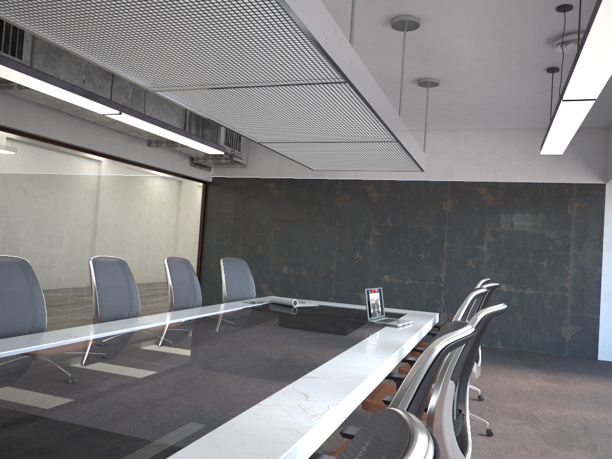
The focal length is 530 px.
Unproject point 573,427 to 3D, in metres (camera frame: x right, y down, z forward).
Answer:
(2.21, 1.63, 4.37)

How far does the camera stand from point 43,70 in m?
5.03

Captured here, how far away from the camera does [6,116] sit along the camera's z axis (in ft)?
18.8

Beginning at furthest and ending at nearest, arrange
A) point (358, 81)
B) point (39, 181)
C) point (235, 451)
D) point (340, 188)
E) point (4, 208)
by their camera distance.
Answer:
1. point (340, 188)
2. point (39, 181)
3. point (4, 208)
4. point (358, 81)
5. point (235, 451)

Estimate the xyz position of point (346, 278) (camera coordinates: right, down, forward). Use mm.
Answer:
(689, 830, 8919)

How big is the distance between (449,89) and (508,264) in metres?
3.08

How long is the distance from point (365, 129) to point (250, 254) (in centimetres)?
561

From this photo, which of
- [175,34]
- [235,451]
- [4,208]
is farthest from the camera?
[4,208]

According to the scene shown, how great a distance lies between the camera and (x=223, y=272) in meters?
5.73

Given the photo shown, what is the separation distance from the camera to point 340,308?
209 inches

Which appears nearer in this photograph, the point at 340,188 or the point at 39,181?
the point at 39,181

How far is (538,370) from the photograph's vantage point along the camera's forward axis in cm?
658

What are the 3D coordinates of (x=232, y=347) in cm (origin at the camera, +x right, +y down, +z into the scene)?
(-41, 66, 298)

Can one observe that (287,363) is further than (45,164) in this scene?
No

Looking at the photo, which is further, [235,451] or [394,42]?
[394,42]

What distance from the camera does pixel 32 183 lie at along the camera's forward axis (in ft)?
20.5

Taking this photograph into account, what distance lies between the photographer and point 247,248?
9576mm

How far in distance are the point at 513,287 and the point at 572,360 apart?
127cm

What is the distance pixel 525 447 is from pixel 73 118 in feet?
19.9

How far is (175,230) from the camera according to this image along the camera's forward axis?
9.08m

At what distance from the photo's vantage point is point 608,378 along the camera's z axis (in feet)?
21.0

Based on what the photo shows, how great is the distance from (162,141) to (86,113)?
150 cm

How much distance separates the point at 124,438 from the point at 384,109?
2994 millimetres
